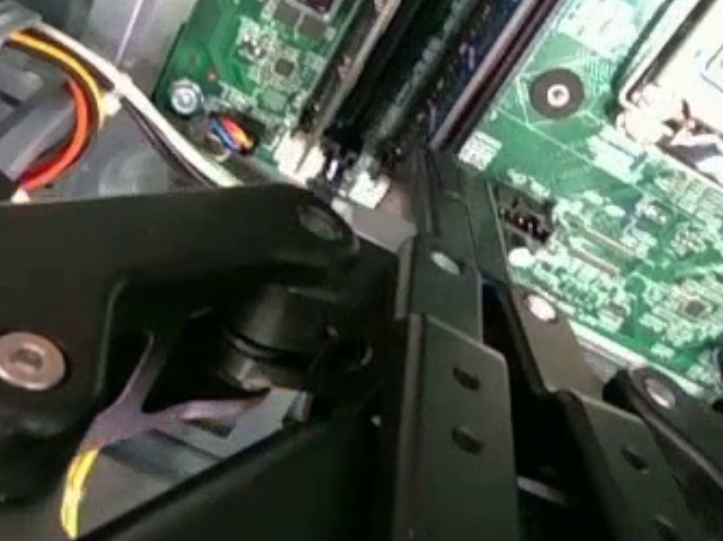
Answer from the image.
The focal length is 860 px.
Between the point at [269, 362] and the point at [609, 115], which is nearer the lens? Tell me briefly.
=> The nearer one is the point at [269, 362].
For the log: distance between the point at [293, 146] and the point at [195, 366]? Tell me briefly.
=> Approximately 8.6 cm.
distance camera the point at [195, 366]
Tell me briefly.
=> 11.3 cm.
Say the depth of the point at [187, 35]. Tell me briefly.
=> It's about 19.4 cm away.
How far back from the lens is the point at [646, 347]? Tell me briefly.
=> Its depth is about 22.9 cm.
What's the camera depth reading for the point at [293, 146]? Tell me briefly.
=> 18.9 cm or so.
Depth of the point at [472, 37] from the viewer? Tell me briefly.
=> It's about 18.4 cm away.
